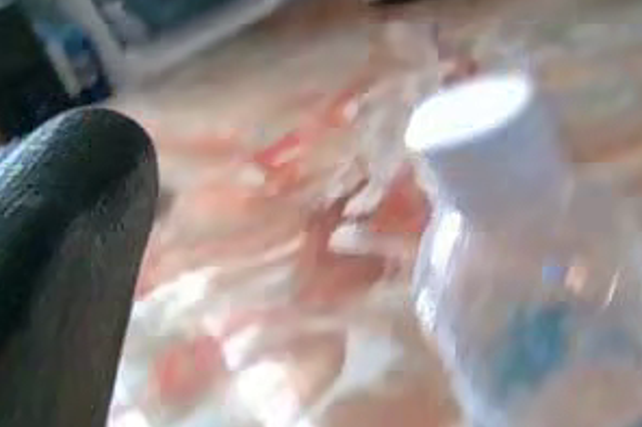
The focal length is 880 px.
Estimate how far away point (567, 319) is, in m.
0.19
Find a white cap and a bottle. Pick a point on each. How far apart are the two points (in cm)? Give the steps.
White cap: at (486, 150), depth ≈ 18.1 cm
Bottle: at (534, 302), depth ≈ 19.1 cm
Difference in the image plane ≈ 3.5 cm
Depth difference = 19.1 - 18.1 = 1.0 cm
Straight-line distance = √(difference in the image plane² + depth difference²) = √(3.5² + 1.0²) = 3.6 cm
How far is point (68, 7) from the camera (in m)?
1.08
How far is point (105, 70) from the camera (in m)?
1.10
